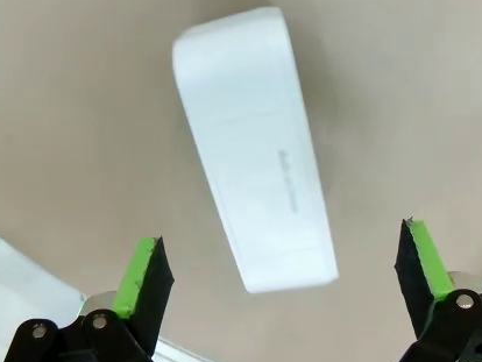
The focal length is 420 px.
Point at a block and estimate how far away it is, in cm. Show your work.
Pixel: (253, 142)
Edges: (202, 166), (311, 142)
Size in pixels = sqrt((311 - 202)**2 + (166 - 142)**2) = 112 px
True size ~ 4.6 cm
Depth = focal length * true size / size in pixels = 420 * 4.6 / 112 = 17.2 cm
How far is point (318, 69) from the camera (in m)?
0.234
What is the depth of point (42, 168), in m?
0.254
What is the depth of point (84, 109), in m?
0.240
